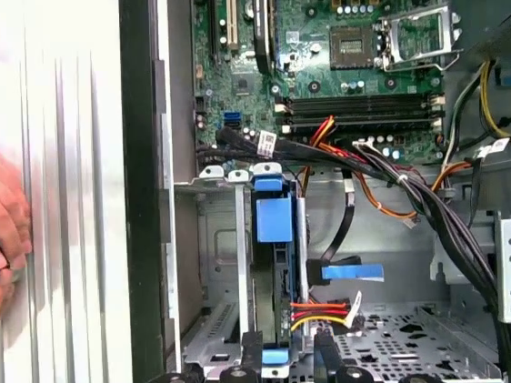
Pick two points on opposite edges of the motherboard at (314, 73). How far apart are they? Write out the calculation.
Real size ~ 24.2 cm
Edges: (195, 73), (440, 73)
Size in pixels = 440 - 195 = 245 px
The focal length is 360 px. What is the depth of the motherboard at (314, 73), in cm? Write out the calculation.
Depth = focal length * real size / size in pixels = 360 * 24.2 / 245 = 35.6 cm
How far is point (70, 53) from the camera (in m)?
0.387
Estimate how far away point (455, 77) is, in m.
0.359
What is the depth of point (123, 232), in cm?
38.6
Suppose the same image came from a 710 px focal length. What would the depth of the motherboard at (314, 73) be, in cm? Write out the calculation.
Depth = focal length * real size / size in pixels = 710 * 24.2 / 245 = 70.1 cm
